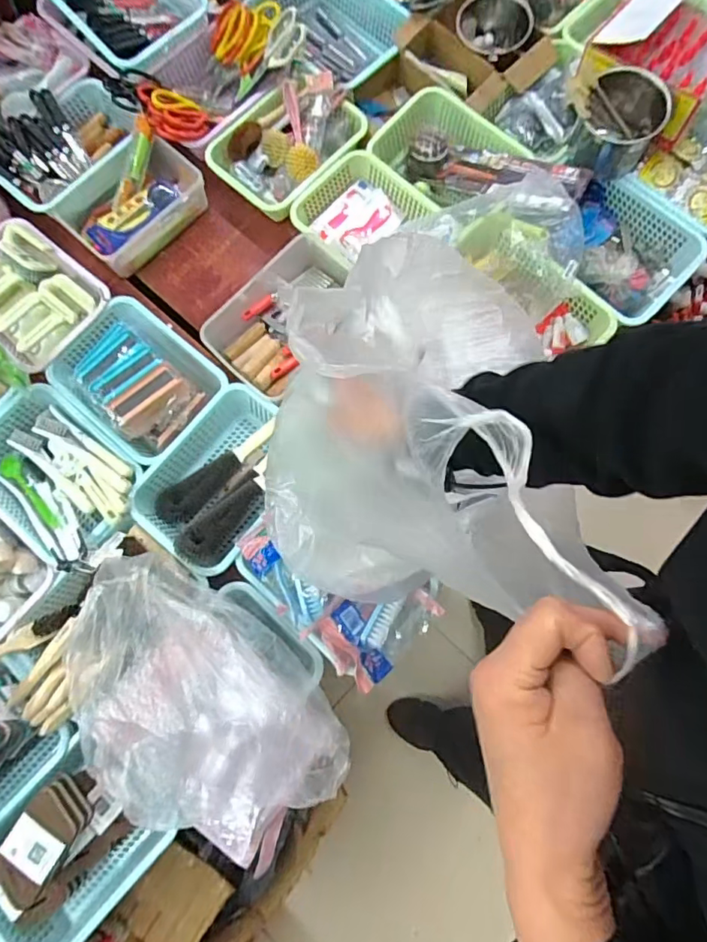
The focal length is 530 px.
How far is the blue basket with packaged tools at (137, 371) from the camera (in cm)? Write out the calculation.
Opposite edges: (84, 329), (188, 427)
True span ≈ 26.7 cm
Span in pixels = √((188 - 84)² + (427 - 329)²) = 143 px
Depth = focal length · true span / span in pixels = 530 · 26.7 / 143 = 99.0 cm
